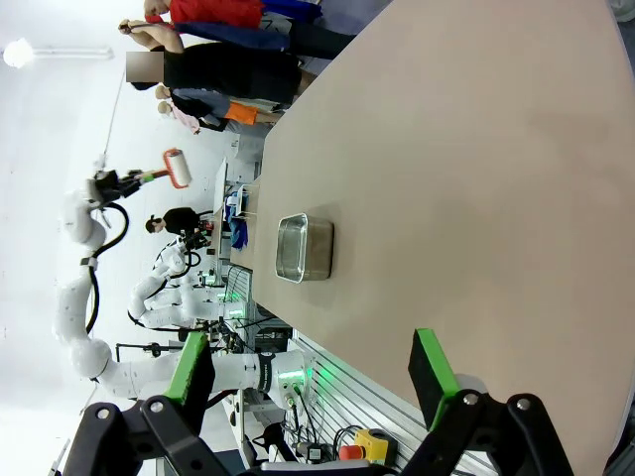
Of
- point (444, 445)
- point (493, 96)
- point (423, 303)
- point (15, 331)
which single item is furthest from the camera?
point (15, 331)

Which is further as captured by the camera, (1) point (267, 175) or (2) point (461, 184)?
(1) point (267, 175)

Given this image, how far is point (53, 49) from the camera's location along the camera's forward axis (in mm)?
4048

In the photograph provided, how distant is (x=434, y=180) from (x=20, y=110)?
644.4cm

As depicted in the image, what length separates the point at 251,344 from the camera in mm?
2124

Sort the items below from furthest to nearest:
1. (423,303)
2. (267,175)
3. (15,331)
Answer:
1. (15,331)
2. (267,175)
3. (423,303)

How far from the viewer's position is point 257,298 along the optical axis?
1142 mm

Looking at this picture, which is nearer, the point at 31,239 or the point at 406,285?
the point at 406,285

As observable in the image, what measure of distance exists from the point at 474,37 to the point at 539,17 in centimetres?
9.4

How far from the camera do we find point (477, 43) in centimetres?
33.2

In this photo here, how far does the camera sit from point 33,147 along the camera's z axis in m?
4.22

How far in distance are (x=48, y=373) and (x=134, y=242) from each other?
8.804 feet

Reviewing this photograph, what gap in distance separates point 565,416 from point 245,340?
2064 mm

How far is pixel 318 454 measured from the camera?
34.48 inches

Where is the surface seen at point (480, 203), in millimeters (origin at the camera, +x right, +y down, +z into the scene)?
(160, -40, 332)

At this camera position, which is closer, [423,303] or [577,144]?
[577,144]

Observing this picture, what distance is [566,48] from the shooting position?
22.8cm

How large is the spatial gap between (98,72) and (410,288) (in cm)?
629.0

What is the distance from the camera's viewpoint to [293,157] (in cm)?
92.6

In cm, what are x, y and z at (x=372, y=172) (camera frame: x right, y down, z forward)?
(8.1, -10.9, 53.7)

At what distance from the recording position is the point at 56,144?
173.85 inches

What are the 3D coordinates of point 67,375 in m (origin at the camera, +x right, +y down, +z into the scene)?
(-4.028, 2.114, 4.522)

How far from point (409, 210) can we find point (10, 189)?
6.13m
